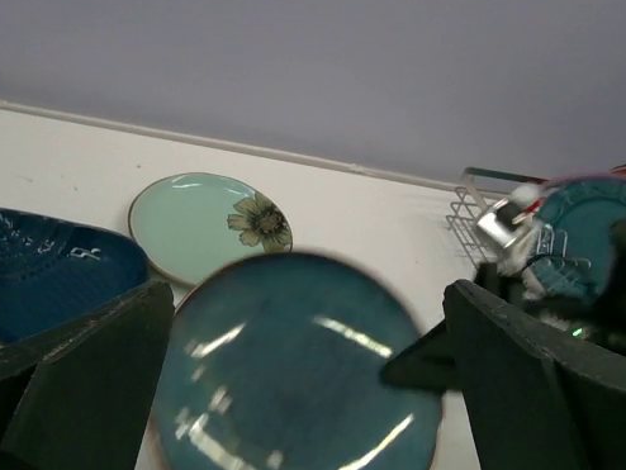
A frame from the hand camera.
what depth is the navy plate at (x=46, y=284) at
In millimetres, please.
469 millimetres

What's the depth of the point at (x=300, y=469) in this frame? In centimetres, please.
33.8 centimetres

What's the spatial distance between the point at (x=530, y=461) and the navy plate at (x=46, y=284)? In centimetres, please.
47.7 centimetres

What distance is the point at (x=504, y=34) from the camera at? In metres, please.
0.726 metres

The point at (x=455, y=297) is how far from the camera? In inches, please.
5.6 inches

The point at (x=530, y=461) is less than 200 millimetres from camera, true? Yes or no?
Yes

